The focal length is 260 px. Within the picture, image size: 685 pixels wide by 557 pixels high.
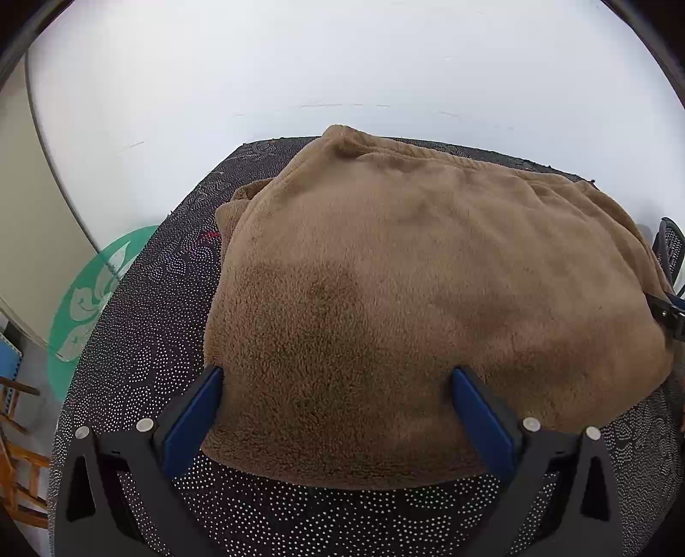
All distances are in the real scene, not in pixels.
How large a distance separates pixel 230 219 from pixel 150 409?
0.150m

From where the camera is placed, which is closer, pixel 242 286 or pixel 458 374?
pixel 458 374

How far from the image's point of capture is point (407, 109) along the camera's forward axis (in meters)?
0.382

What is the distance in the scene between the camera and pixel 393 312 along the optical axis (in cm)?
11.6

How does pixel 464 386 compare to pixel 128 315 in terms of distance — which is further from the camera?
pixel 128 315

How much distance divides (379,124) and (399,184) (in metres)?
0.313

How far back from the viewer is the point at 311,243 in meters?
0.139

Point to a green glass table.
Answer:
[90, 291]

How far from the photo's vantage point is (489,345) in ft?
0.349

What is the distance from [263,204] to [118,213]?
732 millimetres

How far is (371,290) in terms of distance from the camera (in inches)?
4.81

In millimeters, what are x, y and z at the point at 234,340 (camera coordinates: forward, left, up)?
(109, 46, -21)

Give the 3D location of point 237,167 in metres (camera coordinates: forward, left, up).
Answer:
(0.348, 0.152, 0.190)

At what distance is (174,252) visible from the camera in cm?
22.2

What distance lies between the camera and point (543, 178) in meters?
0.232

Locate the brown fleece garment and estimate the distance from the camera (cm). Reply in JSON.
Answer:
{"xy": [428, 300], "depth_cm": 11.9}

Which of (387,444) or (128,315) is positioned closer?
(387,444)

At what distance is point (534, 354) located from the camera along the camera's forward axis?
3.89 inches

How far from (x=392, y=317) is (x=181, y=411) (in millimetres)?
93

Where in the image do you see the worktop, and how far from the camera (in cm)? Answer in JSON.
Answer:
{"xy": [141, 343], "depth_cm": 15.6}
